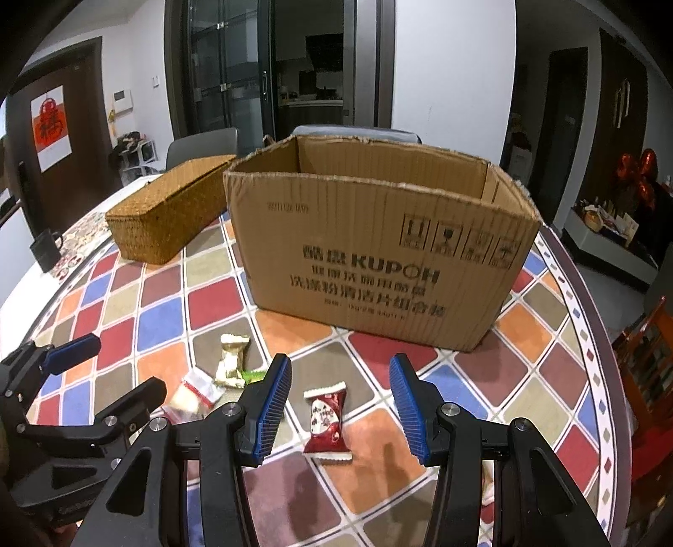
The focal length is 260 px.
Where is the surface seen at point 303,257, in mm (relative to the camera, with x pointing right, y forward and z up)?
(-28, 199, 25)

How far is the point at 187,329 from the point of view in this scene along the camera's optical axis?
249 millimetres

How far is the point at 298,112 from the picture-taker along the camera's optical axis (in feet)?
9.18

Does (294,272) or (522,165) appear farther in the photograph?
(522,165)

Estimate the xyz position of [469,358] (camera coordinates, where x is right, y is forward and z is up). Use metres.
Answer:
(0.126, 0.225, -0.067)

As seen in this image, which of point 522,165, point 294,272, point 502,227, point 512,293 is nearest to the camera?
point 502,227

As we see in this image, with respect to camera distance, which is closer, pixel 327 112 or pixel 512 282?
pixel 512 282

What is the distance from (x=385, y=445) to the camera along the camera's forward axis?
171mm

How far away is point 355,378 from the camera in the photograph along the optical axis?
215 mm

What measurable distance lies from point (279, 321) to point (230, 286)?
9.0cm

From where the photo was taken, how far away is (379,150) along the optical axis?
25.3cm

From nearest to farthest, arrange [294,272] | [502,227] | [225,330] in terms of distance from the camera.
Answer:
[502,227]
[294,272]
[225,330]

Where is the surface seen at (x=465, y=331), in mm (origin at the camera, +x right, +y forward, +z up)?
(109, 206, -36)

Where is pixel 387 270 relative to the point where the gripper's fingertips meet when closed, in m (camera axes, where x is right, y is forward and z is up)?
(0.033, 0.055, 0.050)

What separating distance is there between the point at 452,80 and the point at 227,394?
1397mm

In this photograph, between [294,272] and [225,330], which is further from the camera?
[225,330]

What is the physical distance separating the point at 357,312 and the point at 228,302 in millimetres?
153

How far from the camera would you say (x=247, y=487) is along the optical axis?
14.3 cm

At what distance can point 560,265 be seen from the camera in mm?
339

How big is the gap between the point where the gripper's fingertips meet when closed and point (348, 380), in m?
0.09

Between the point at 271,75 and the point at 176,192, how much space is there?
1.37 m

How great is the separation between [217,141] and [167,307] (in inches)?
29.92

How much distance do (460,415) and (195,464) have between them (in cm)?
20.1

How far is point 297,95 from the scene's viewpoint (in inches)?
114.51

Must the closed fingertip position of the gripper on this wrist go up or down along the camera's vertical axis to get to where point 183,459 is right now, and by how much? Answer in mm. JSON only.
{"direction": "down", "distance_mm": 17}

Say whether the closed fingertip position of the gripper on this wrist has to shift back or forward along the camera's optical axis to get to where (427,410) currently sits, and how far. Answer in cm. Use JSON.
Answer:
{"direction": "back", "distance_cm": 5.6}

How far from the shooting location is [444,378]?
0.21 m
